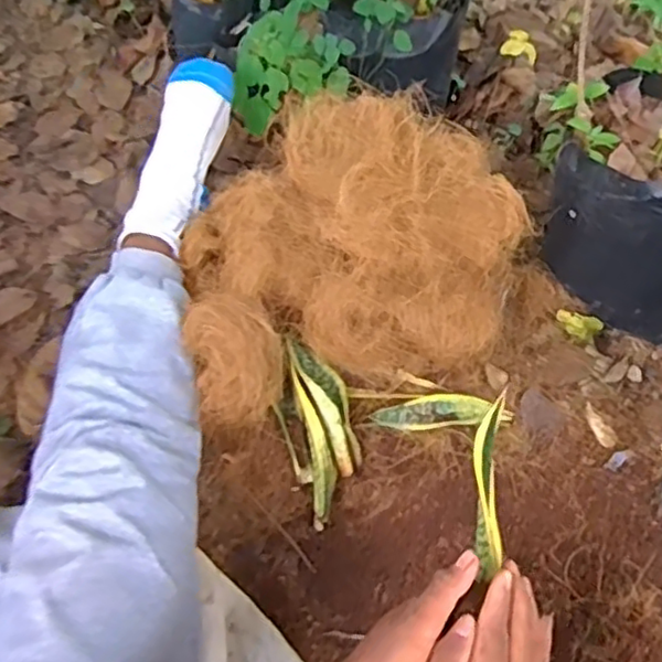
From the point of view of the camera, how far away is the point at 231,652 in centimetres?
63.9

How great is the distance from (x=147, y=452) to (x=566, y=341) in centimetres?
50.6

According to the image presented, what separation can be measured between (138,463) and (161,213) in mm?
340

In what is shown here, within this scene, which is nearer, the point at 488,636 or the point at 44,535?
the point at 488,636

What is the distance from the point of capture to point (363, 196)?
2.373ft

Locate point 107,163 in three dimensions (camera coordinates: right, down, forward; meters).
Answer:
(-0.325, -0.243, 1.018)

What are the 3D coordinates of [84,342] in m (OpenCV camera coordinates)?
(-0.257, 0.012, 0.727)

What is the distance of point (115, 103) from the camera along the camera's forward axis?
1091 millimetres

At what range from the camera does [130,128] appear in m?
1.06

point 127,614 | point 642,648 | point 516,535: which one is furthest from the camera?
point 516,535

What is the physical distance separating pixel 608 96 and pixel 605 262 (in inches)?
7.73

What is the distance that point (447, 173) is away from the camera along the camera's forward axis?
0.74 metres

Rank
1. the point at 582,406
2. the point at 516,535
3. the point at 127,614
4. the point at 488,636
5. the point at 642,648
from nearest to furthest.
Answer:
1. the point at 488,636
2. the point at 127,614
3. the point at 642,648
4. the point at 516,535
5. the point at 582,406

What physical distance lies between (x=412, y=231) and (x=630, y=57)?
1.908 feet

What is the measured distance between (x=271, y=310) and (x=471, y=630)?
16.71 inches

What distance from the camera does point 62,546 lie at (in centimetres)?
55.9

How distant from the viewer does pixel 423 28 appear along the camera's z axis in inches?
37.19

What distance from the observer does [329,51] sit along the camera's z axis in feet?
2.89

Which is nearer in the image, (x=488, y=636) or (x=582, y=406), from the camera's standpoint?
(x=488, y=636)

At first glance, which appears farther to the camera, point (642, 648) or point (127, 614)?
point (642, 648)

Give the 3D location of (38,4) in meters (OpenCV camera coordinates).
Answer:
(-0.523, -0.582, 1.248)

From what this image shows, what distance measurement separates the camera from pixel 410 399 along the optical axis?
768 millimetres

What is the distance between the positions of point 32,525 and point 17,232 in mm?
492
